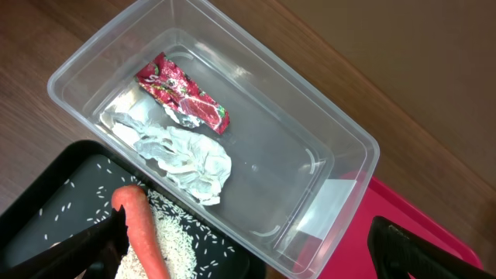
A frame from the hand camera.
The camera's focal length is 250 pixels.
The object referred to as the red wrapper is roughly 0.138m long.
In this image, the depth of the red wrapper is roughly 0.345m.
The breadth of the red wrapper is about 0.047m.
